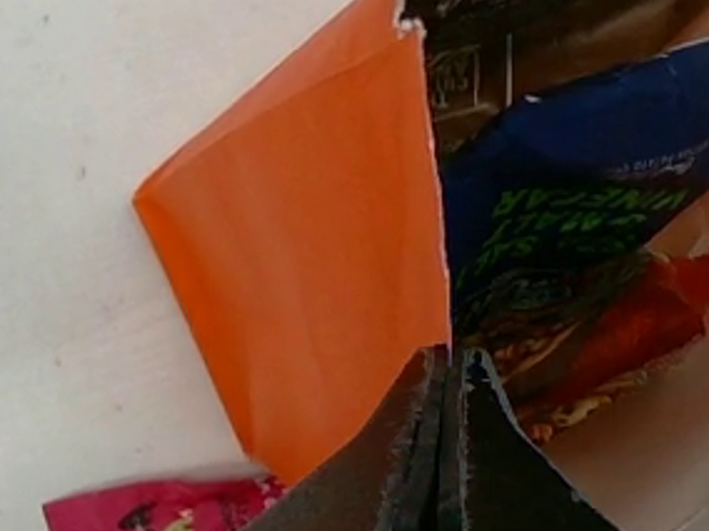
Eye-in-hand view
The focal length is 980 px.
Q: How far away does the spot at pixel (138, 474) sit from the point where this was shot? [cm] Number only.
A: 38.5
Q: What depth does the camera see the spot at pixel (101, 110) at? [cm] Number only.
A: 39.9
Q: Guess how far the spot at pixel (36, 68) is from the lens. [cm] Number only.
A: 39.6
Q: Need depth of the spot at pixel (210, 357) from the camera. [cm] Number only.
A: 38.1
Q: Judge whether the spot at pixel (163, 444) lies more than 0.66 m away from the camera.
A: Nope
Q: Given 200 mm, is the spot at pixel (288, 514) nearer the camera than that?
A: Yep
